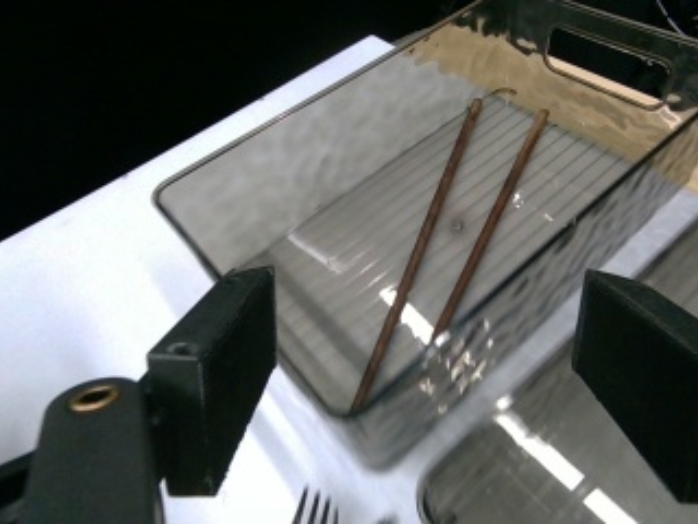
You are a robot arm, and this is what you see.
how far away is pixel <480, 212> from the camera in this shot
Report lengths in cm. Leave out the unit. 28.3
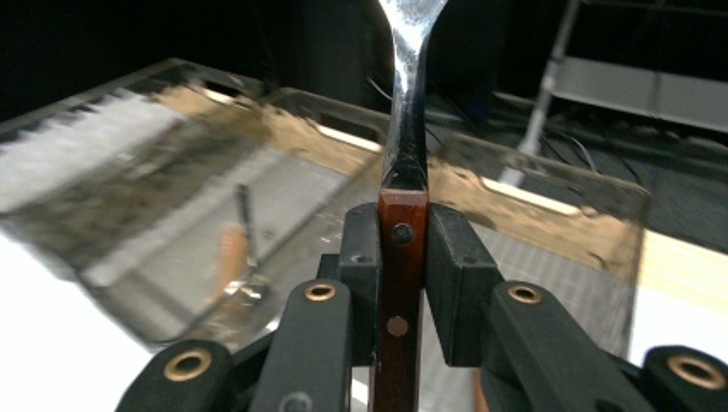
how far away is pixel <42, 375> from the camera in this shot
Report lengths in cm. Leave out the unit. 25.2
